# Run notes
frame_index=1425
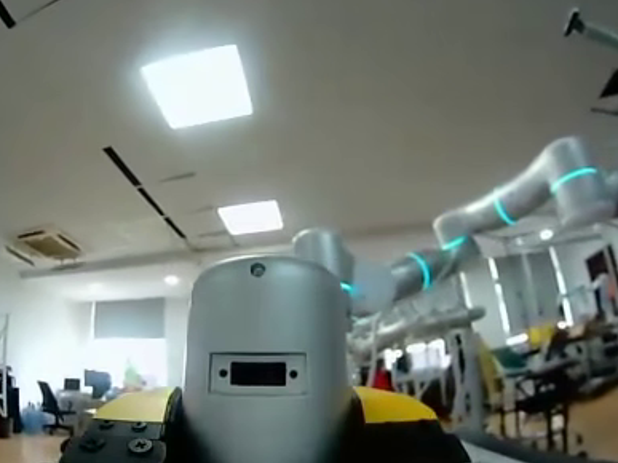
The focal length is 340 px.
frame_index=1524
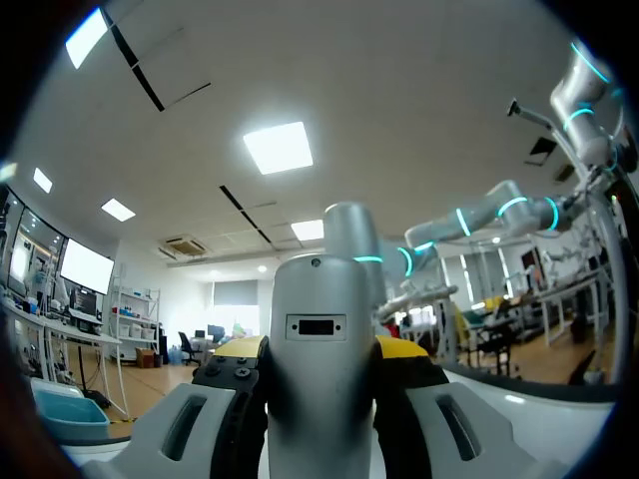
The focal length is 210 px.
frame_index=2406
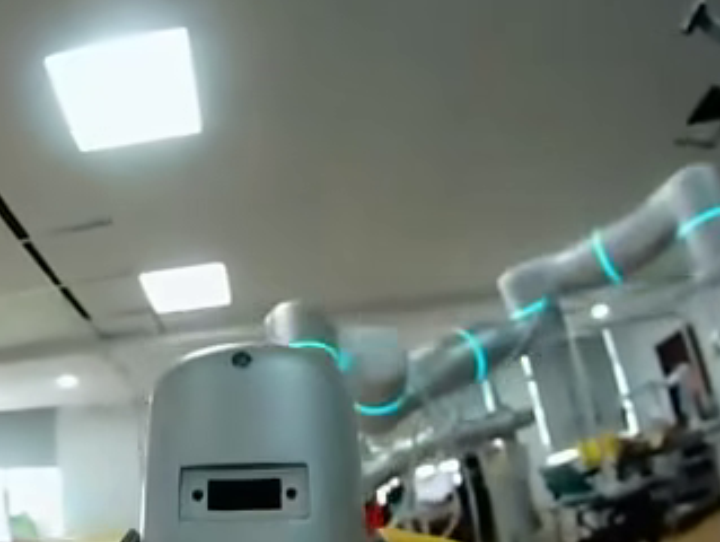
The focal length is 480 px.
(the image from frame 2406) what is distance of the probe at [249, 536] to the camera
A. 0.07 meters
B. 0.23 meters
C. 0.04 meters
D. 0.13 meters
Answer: A. 0.07 meters
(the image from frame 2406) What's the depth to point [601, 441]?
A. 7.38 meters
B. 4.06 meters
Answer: B. 4.06 meters
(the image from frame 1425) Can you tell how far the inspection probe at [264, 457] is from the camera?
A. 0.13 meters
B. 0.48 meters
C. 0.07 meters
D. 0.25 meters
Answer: C. 0.07 meters
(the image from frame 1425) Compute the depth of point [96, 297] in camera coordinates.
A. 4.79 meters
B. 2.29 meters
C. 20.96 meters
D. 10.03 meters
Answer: A. 4.79 meters
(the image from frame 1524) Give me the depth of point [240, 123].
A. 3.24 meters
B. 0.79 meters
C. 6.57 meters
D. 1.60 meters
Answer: D. 1.60 meters
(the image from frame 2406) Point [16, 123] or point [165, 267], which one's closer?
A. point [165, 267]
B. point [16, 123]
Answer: B. point [16, 123]
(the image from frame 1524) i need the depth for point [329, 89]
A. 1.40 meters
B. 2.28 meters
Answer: A. 1.40 meters
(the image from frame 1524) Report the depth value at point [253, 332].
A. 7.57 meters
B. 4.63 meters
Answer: B. 4.63 meters
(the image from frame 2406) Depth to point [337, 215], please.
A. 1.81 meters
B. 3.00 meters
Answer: B. 3.00 meters
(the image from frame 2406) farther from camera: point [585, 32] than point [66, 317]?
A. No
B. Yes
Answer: A. No
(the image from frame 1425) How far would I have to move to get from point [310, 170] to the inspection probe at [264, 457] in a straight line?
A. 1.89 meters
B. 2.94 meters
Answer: B. 2.94 meters
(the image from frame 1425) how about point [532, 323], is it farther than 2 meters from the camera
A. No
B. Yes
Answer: B. Yes
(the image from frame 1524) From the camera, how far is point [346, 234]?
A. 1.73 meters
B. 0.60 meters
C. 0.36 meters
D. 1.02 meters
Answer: C. 0.36 meters
